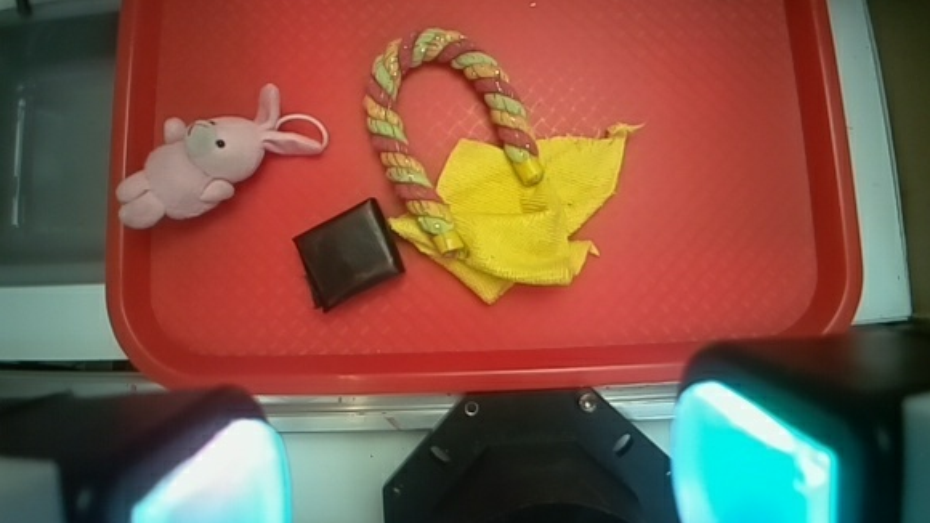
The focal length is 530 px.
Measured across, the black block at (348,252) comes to 5.0 cm.
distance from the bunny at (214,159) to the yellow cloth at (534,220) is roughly 17.0 cm
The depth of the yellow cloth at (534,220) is 26.8 cm.
